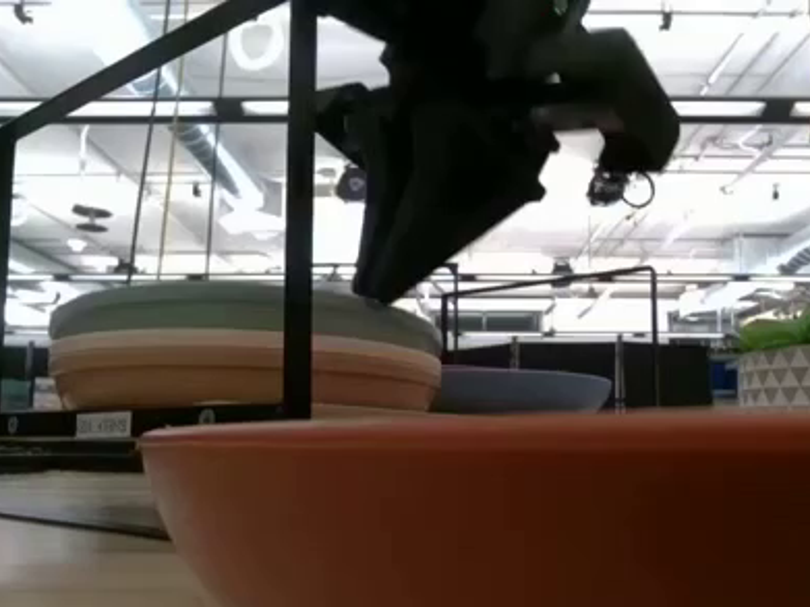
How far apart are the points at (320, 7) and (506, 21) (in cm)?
7.2
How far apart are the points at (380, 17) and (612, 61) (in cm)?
10.4
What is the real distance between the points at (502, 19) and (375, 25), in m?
0.05
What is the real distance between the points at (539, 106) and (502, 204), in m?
0.04
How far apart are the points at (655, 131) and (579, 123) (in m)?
0.03
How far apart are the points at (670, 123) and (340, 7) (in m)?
0.13
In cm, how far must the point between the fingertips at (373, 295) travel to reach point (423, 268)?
2.3
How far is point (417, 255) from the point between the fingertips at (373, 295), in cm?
2.5
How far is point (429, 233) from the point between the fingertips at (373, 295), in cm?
3.4
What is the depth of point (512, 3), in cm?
25.5
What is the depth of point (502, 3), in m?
0.25
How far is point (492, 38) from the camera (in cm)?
25.2
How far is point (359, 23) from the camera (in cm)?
27.0
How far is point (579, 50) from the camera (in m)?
0.20
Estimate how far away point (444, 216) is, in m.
0.27
